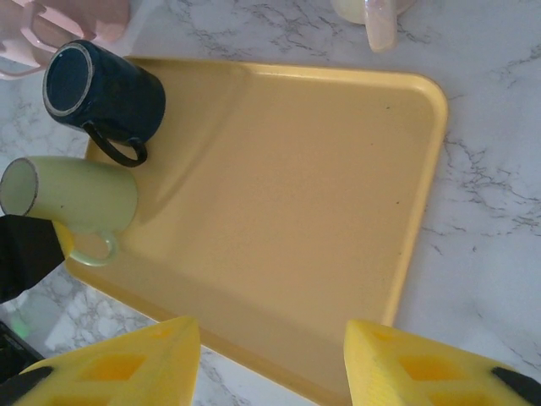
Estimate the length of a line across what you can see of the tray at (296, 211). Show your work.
Physical span ≈ 27.3 cm
Edges: (212, 348), (301, 67)
Span in pixels = sqrt((301 - 212)^2 + (348 - 67)^2) = 295 px
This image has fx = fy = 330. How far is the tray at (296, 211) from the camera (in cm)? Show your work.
Depth = focal length * physical span / span in pixels = 330 * 27.3 / 295 = 30.5 cm
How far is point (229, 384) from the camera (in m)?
0.31
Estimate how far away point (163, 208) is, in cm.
35.9
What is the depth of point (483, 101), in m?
0.24
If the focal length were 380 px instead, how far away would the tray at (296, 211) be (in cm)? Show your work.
Depth = focal length * physical span / span in pixels = 380 * 27.3 / 295 = 35.2 cm
